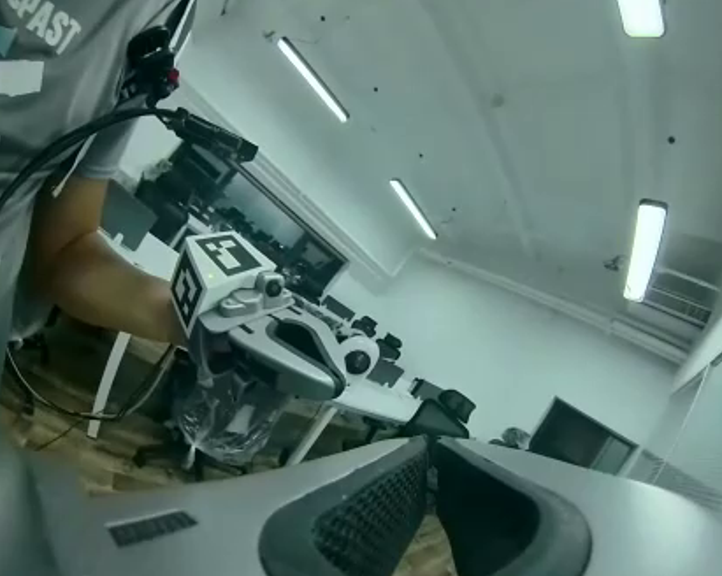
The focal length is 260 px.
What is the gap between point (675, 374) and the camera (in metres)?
1.668

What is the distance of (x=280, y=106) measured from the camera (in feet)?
13.809

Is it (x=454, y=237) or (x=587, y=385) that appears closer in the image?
(x=587, y=385)

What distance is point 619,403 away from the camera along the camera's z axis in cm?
208.4

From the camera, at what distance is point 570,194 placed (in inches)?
94.66

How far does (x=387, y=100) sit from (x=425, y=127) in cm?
66.3

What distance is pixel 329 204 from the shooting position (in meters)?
5.087

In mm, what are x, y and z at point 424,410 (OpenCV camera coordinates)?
(534, 1104, 2190)

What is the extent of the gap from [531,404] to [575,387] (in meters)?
0.666

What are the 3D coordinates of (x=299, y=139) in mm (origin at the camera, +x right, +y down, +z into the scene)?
(-1164, -2592, 4528)

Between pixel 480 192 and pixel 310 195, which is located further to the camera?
pixel 310 195

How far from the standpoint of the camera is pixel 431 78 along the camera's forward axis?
2583mm

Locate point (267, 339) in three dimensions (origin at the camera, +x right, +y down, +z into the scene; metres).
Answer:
(-0.087, 0.046, 0.246)

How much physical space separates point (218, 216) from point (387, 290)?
12.602 ft

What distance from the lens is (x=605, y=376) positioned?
7.788ft

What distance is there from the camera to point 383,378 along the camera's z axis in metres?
2.790

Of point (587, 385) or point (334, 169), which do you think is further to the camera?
point (334, 169)

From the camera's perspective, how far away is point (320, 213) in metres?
5.031

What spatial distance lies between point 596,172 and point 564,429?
3.310m

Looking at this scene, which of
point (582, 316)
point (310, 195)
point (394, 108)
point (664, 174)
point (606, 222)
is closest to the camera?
point (664, 174)

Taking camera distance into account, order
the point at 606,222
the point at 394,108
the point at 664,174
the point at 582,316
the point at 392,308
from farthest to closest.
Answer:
the point at 392,308 > the point at 394,108 > the point at 582,316 > the point at 606,222 > the point at 664,174

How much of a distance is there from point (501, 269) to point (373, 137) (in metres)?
3.073

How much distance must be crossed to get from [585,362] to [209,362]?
13.346 ft
